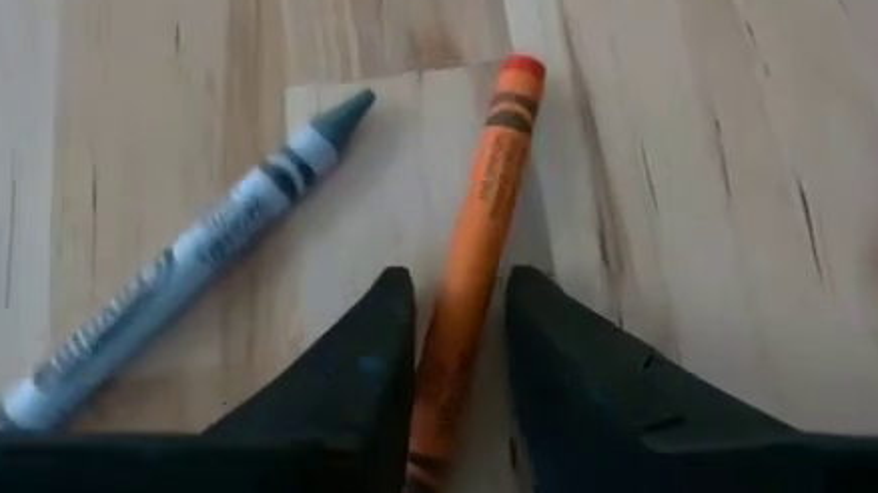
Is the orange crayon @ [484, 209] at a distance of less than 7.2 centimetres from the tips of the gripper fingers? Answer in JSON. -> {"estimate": true}
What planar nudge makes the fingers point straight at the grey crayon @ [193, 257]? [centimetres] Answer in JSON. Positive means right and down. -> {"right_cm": -4.0, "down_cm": -1.6}
